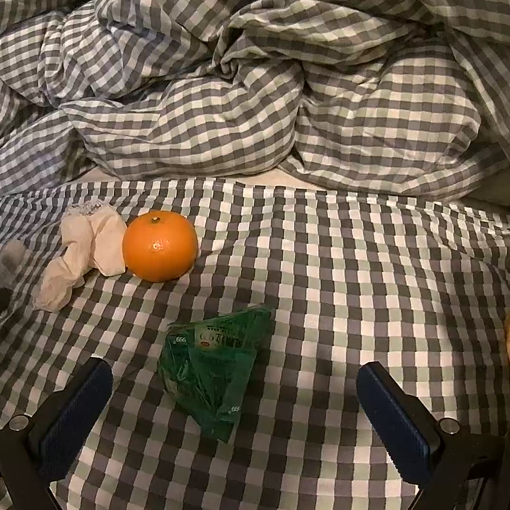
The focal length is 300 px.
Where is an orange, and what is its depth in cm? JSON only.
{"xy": [159, 245], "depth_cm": 19.2}
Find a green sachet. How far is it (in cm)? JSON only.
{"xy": [211, 366], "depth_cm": 13.6}
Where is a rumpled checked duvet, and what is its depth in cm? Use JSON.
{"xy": [283, 76], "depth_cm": 21.6}
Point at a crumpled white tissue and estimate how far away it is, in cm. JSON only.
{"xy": [83, 251], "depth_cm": 19.5}
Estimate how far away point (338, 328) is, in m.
0.176
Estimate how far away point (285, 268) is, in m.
0.208
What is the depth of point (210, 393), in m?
0.133
